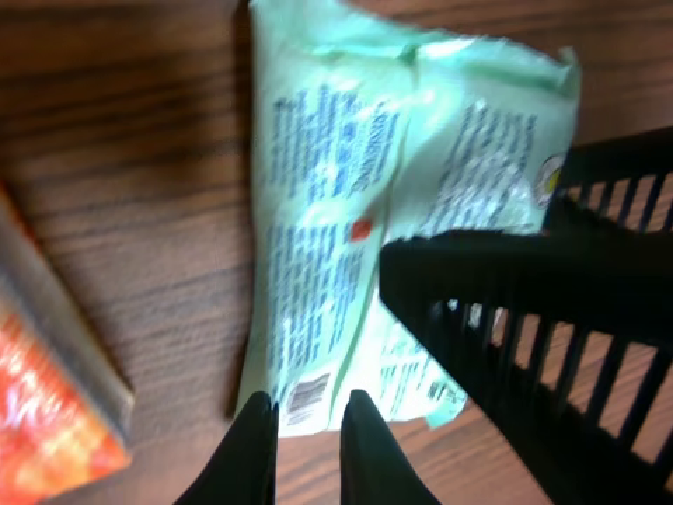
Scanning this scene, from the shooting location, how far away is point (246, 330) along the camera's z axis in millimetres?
134

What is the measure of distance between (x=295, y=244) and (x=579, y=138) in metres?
0.101

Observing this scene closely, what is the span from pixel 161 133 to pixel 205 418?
9.2 cm

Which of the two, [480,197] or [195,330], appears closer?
[480,197]

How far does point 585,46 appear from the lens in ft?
0.428

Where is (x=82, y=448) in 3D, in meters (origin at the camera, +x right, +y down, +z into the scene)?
(-0.061, 0.047, 0.104)

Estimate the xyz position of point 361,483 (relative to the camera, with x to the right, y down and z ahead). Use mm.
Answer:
(3, 31, 61)

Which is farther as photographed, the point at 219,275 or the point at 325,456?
the point at 325,456

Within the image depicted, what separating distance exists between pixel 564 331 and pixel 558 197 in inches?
3.26

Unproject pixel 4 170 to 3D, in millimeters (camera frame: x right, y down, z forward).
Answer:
(-72, -18, 93)

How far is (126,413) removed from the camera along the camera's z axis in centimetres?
12.4

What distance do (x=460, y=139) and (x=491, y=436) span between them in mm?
159

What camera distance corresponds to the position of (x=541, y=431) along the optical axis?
3.00 inches

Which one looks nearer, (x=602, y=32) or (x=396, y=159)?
(x=396, y=159)

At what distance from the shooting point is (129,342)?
12.2cm

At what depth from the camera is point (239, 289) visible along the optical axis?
0.416ft

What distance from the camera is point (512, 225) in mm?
112

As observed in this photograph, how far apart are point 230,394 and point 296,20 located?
11.0cm

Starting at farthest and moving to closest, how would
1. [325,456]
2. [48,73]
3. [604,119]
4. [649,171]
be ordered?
[325,456], [604,119], [649,171], [48,73]

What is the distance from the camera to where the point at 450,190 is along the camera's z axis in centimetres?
10.3

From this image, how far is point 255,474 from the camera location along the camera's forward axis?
62 millimetres

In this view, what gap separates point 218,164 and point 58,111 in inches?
1.40

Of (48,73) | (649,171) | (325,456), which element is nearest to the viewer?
(48,73)
